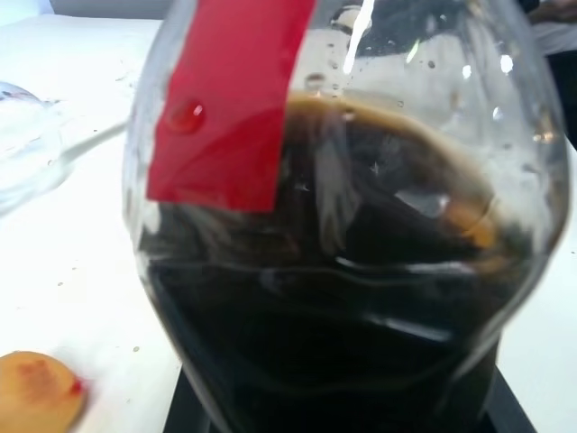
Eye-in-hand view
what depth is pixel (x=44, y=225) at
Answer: ~7.7 in
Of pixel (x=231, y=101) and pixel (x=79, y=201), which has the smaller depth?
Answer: pixel (x=231, y=101)
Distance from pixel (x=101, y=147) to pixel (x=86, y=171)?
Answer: ~1.3 in
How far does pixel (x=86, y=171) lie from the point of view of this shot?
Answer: ~9.2 in
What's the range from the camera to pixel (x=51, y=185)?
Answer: ~8.7 in
